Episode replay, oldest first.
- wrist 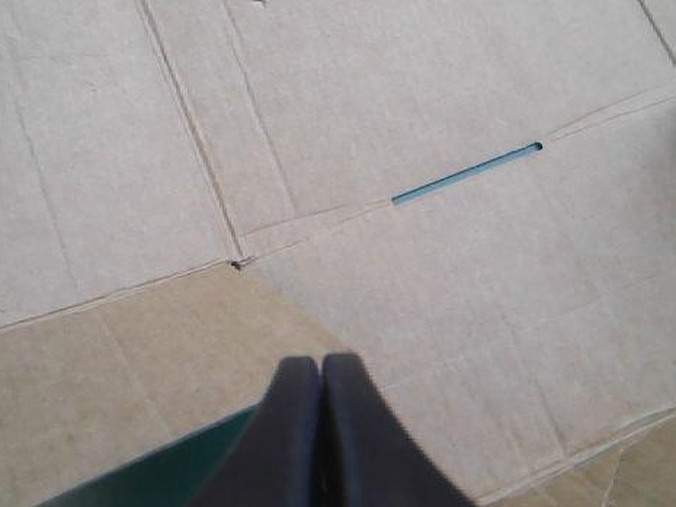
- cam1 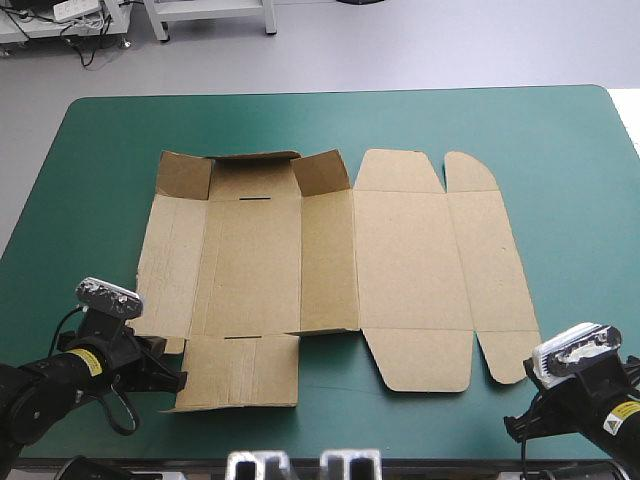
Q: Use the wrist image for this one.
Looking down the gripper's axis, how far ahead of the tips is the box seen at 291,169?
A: approximately 5.7 in
